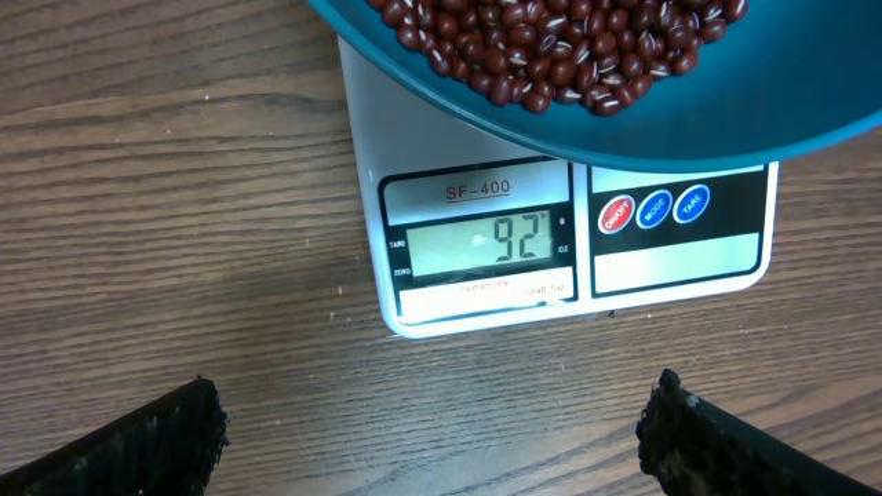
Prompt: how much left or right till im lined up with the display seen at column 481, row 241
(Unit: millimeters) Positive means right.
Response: 15

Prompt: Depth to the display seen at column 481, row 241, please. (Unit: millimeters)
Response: 162

